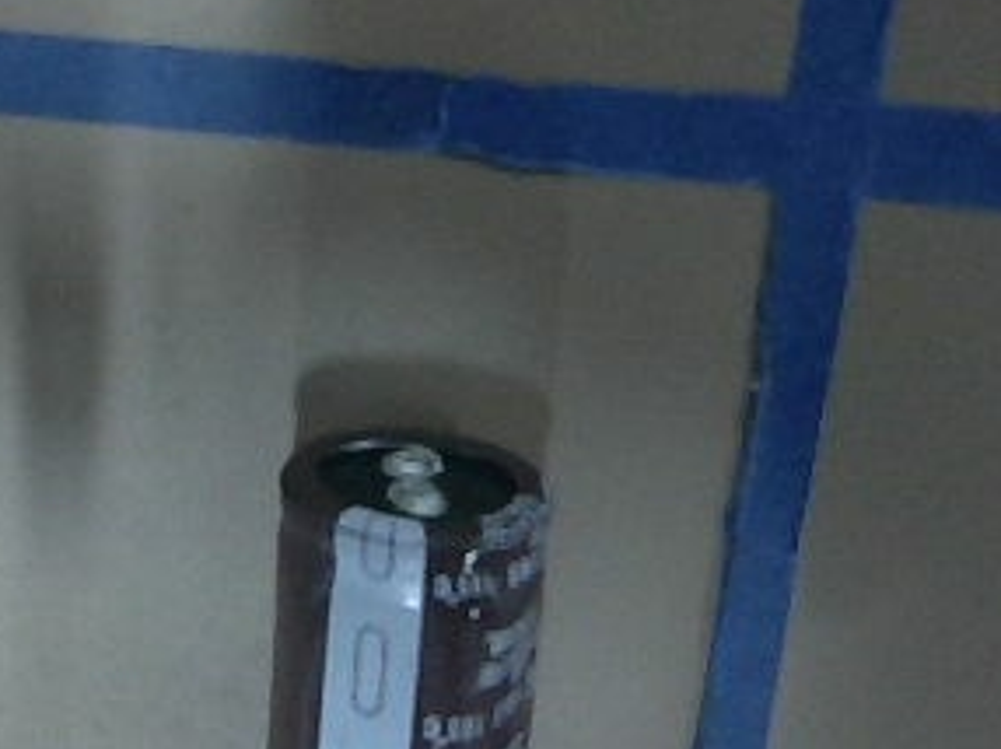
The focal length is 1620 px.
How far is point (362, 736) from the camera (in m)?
0.17
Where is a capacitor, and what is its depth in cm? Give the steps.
Location: (411, 687)
Edge pixels: (272, 682), (534, 697)
Span in the image = sqrt((534 - 272)**2 + (697 - 682)**2) = 262 px
Actual span ~ 2.9 cm
Distance from the camera = focal length * actual span / span in the image = 1620 * 2.9 / 262 = 17.9 cm
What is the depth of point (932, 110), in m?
0.18
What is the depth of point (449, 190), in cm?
18.6
